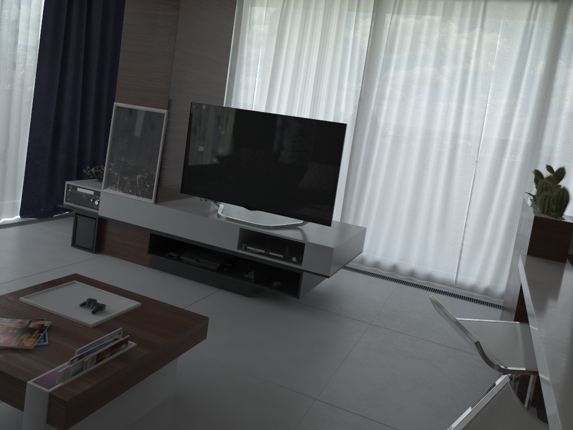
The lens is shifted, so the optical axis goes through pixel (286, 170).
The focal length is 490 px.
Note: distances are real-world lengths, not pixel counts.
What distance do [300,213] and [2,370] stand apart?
2128 millimetres

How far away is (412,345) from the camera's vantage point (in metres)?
3.04

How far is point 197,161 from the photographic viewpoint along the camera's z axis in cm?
374

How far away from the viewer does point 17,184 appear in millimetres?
4580

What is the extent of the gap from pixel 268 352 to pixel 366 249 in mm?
2148

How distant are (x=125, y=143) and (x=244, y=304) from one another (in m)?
1.53

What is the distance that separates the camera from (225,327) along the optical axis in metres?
2.93

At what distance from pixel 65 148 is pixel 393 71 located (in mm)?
3298

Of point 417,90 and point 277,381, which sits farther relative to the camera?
point 417,90

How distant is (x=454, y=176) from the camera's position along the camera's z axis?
429 cm

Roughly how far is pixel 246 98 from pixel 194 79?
4.02 feet

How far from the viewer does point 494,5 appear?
410cm

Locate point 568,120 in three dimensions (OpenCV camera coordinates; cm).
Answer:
(225, -40, 395)

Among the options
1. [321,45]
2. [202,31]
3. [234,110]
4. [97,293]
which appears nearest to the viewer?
[97,293]

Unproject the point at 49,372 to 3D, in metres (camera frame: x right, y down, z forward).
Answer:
(-0.77, 0.66, 1.61)

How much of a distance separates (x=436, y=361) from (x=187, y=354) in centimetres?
143

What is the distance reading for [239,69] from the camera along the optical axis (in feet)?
16.6

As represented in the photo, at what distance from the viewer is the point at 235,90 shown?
199 inches

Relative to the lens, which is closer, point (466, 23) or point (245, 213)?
point (245, 213)

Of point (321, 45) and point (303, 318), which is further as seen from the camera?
point (321, 45)

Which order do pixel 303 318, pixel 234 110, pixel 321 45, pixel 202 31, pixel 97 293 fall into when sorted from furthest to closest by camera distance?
pixel 321 45, pixel 202 31, pixel 234 110, pixel 303 318, pixel 97 293

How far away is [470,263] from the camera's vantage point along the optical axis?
425 cm

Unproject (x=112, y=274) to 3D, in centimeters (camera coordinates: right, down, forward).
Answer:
(-124, 74, 352)
